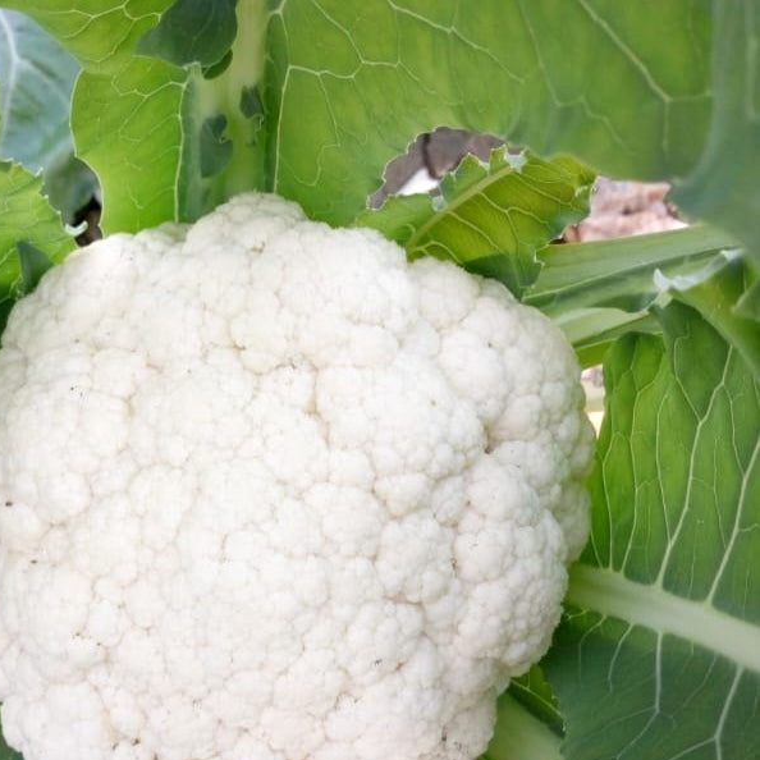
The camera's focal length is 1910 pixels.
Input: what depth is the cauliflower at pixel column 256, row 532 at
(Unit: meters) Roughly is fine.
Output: I'd say 0.45 m.
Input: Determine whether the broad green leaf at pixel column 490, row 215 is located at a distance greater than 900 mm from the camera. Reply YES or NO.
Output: NO.
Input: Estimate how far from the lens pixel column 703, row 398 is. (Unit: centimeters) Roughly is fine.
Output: Roughly 44 cm.
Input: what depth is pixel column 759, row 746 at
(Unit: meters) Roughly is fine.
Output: The camera is 0.43 m from pixel column 759, row 746.
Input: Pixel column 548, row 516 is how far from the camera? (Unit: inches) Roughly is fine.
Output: 19 in or so.
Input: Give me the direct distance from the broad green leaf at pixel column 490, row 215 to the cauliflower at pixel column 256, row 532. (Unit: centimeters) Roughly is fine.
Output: About 11 cm, straight-line.
